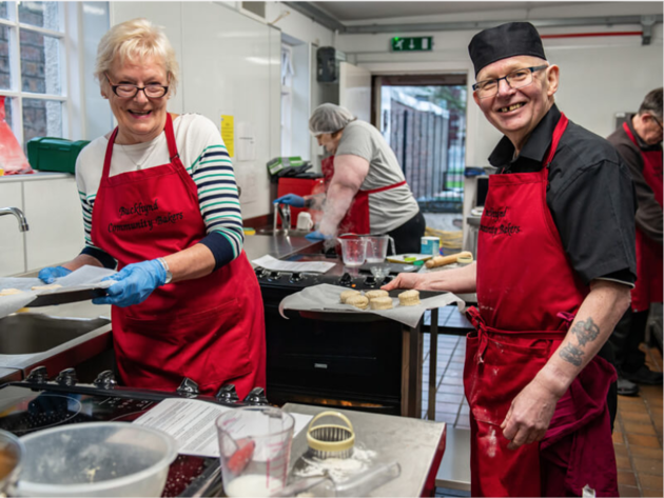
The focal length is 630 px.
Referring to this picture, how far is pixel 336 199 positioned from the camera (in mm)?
3619

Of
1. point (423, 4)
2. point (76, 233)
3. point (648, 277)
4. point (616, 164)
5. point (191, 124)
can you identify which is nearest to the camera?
point (616, 164)

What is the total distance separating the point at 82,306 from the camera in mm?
2287

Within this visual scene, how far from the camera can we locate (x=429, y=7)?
21.4ft

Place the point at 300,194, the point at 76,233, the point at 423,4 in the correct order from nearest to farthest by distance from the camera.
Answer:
the point at 76,233 → the point at 300,194 → the point at 423,4

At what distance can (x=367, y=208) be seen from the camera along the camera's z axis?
3734 mm

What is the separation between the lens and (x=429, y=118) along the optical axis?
10.4 meters

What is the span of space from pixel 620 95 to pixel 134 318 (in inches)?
244

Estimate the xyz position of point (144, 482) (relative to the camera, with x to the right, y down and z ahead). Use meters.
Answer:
(-0.23, 0.29, 0.77)

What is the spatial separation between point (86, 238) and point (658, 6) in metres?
6.19

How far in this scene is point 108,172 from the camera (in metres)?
1.77

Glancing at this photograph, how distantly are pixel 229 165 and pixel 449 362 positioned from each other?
3.17m

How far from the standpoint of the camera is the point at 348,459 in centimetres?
101

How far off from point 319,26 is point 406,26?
1046 millimetres

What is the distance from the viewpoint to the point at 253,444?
86 centimetres

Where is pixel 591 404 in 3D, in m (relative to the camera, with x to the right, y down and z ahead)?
(0.64, 0.39, 1.55)

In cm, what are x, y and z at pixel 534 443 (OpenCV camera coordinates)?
(51, 49, 158)

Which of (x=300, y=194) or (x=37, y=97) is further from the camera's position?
(x=300, y=194)

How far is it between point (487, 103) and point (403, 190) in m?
2.20

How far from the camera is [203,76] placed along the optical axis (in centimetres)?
397

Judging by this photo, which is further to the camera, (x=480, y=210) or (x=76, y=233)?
(x=480, y=210)

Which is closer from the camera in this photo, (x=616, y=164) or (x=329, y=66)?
(x=616, y=164)

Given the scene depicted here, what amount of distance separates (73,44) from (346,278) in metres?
1.88
